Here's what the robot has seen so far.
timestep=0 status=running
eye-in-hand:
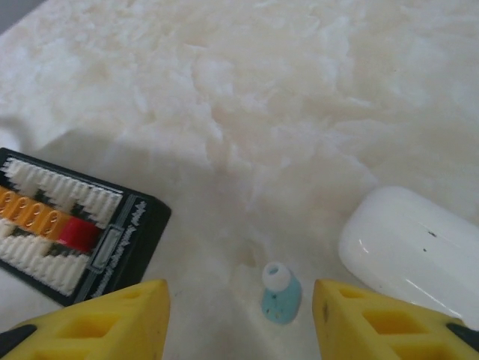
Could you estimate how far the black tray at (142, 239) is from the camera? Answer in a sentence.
Along the camera's viewing axis, the black tray at (142, 239) is 15.4 cm out.
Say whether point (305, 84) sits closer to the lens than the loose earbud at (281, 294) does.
No.
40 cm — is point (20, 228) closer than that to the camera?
Yes.
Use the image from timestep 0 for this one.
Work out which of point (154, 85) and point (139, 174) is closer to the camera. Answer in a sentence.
In the comparison between point (154, 85) and point (139, 174), the closer to the camera is point (139, 174).
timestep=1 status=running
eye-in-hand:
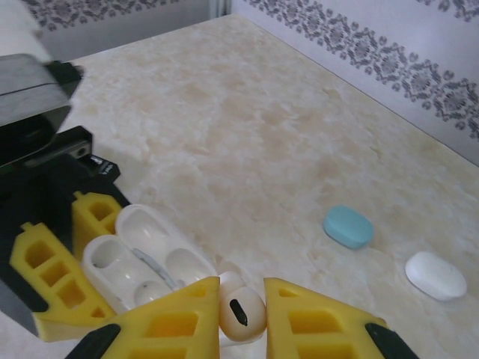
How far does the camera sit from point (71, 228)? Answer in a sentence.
As far as I can tell, point (71, 228) is 15.9 cm from the camera.
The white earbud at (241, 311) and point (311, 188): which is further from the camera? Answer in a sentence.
Comparing how far the white earbud at (241, 311) and point (311, 188) are from the camera, the farther is point (311, 188).
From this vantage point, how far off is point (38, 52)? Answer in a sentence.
Point (38, 52) sits 11.5 cm from the camera.
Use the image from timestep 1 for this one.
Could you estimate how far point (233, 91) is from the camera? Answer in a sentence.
The estimated depth of point (233, 91) from the camera is 54.2 cm.
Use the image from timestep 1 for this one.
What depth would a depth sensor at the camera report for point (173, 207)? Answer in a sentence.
The distance from the camera to point (173, 207) comes out to 38.4 cm.
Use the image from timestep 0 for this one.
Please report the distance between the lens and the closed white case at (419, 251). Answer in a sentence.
The photo places the closed white case at (419, 251) at a depth of 11.3 cm.
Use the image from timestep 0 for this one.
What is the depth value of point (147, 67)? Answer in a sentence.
The depth of point (147, 67) is 23.1 cm.
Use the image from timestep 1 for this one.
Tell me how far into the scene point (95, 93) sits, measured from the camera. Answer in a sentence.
The distance from the camera to point (95, 93) is 51.1 cm.
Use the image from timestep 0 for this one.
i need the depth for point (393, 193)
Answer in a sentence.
The estimated depth of point (393, 193) from the camera is 12.5 cm.
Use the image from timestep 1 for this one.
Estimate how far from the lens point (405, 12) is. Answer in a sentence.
The camera is separated from point (405, 12) by 45.2 cm.
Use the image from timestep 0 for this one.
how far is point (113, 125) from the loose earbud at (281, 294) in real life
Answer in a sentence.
A string stretched from the loose earbud at (281, 294) to point (113, 125) would measure 16.7 cm.
